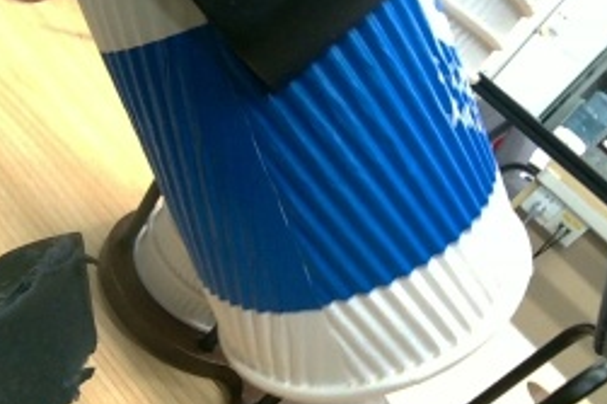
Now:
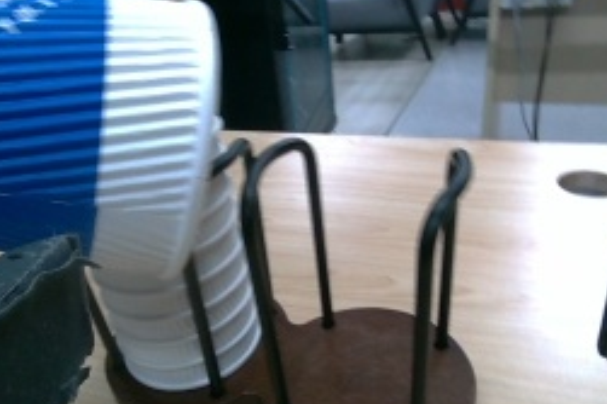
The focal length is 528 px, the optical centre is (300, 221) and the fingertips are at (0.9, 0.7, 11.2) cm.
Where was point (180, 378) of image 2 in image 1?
[176, 304]
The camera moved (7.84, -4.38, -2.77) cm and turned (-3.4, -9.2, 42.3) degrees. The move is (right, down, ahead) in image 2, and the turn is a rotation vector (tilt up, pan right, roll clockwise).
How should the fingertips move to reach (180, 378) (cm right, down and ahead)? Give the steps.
Same point in image 1: (176, 304)
Lens distortion: small
Corrected for the turn = (176, 304) rotated by (3.4, 9.2, -42.3) degrees = (331, 304)
Parallax in x = 331 - 180 = 151 px
Pixels from centre = 331 - 300 = 31 px
Depth = (focal length * move right - pixels from centre * move ahead) / parallax = (528 * 7.84 - 31 * (-2.77)) / 151 = (4139.52 - (-85.87)) / 151 = 4225.39 / 151 = 28.0 cm
Right of the camera = (x - centre x) * depth / focal length = (180 - 300) * 28.0 / 528 = -6.4 cm
Down from the camera = (y - centre y) * depth / focal length = (378 - 221) * 28.0 / 528 = 8.3 cm
From the fingertips = (right, down, depth) - fingertips = (-6.4, 8.3, 28.0) - (0.9, 0.7, 11.2) = (-7.3, 7.6, 16.8) cm
Would the fingertips close on that exact spot? no
